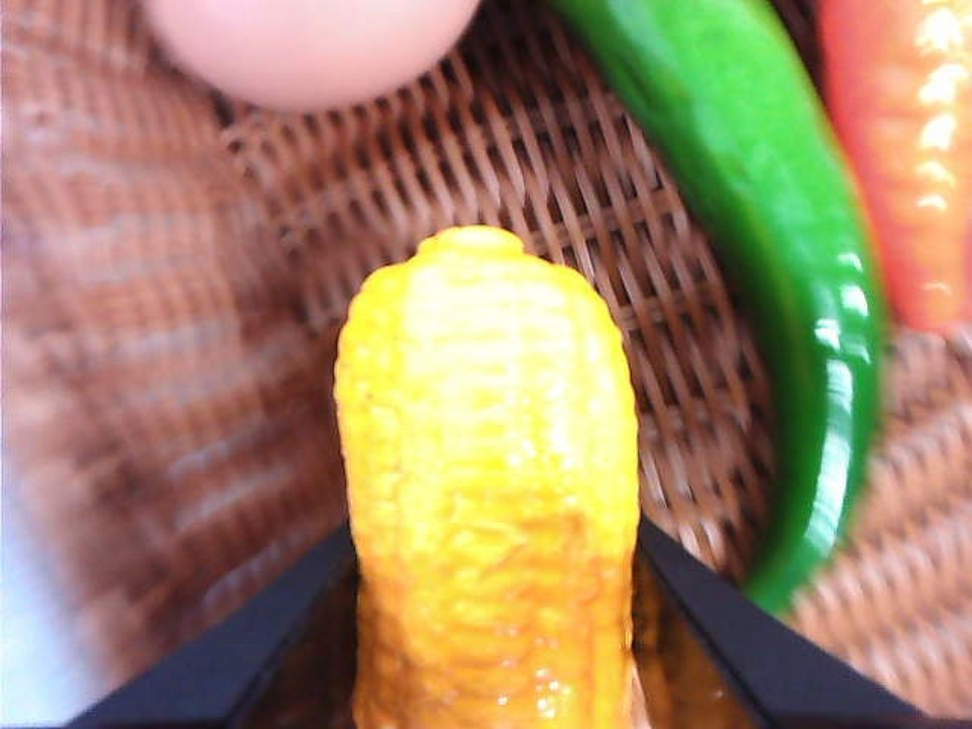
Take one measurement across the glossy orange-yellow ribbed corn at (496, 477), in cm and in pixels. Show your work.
Real span ≈ 4.0 cm
Edges: (347, 477), (637, 477)
Span in pixels = 637 - 347 = 290 px
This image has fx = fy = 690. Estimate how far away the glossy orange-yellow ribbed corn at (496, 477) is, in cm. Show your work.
Distance = focal length * real span / span in pixels = 690 * 4.0 / 290 = 9.5 cm
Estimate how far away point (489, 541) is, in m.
0.087
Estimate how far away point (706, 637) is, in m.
0.080
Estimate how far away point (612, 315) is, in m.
0.151
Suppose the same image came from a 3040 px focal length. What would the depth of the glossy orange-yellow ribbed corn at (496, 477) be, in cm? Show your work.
Distance = focal length * real span / span in pixels = 3040 * 4.0 / 290 = 41.9 cm
